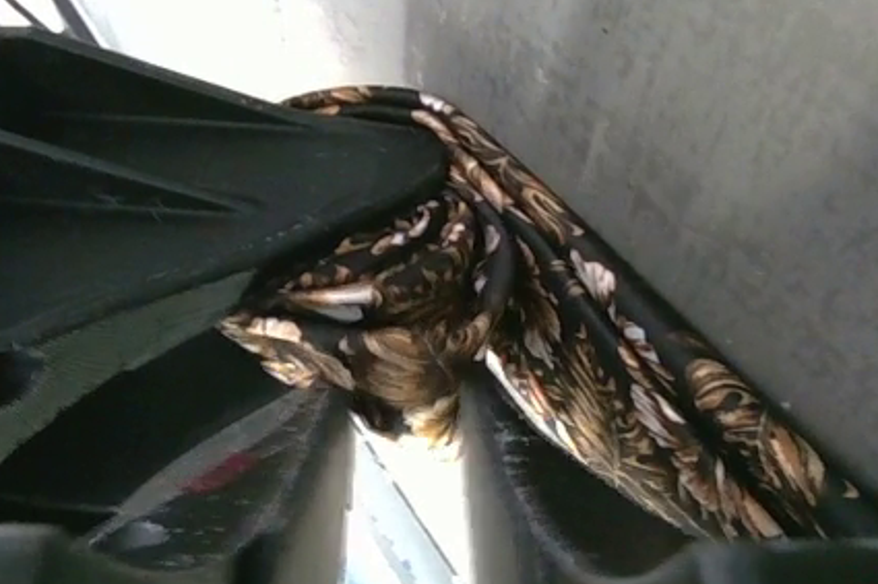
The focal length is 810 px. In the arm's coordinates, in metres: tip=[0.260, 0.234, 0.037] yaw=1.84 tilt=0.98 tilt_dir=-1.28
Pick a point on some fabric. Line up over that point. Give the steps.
Fabric: pixel (494, 275)
Where the gripper would land: (511, 313)
Error right in the image: about 0.006 m (as if seen from straight overhead; perspective puts the point's pixel left of the landing spot)
Error up in the image: about 0.027 m
Image right, in the arm's axes = (cos(yaw), sin(yaw)) = (cos(1.84), sin(1.84)) = (-0.266, 0.964)
Image up, in the arm's axes = (-sin(yaw), cos(yaw)) = (-0.964, -0.266)
Move = error right * image right + error up * image up = 0.006 * (-0.266, 0.964) + 0.027 * (-0.964, -0.266) = (-0.028, -0.001) m
Target = tip + move = (0.260, 0.234) + (-0.028, -0.001) = (0.232, 0.233) m
Length of the move = sqrt((-0.028)^2 + (-0.001)^2) = 0.028 m
Lined up before moving (within 0.02 m)? 0.028 >= 0.02, so no
